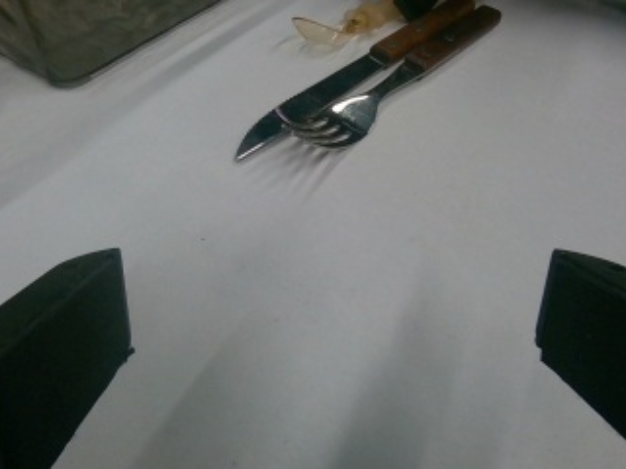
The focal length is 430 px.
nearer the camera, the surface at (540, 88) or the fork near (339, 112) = the fork near (339, 112)
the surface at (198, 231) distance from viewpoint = 151 millimeters
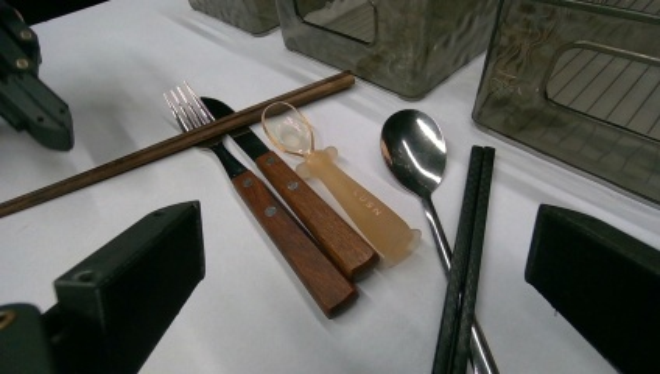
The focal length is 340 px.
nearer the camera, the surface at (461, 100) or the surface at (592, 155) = the surface at (592, 155)
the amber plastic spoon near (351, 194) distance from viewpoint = 170 millimeters
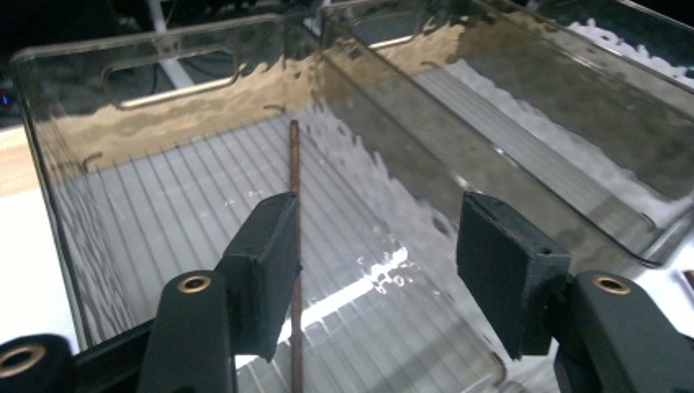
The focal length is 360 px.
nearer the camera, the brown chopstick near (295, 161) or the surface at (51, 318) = the surface at (51, 318)
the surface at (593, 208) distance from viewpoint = 275 millimeters
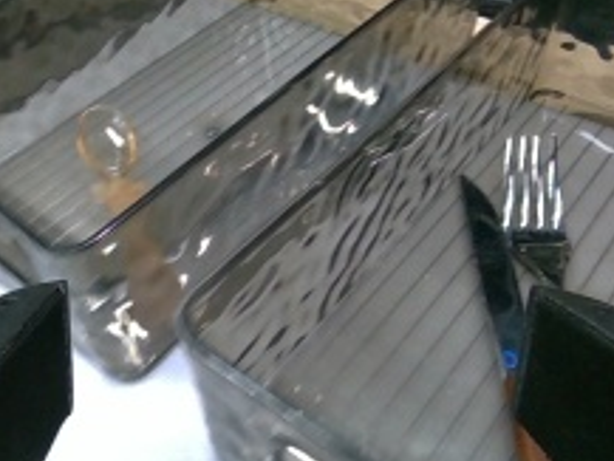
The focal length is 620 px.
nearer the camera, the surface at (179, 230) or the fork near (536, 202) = the surface at (179, 230)
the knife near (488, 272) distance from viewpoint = 251 millimeters
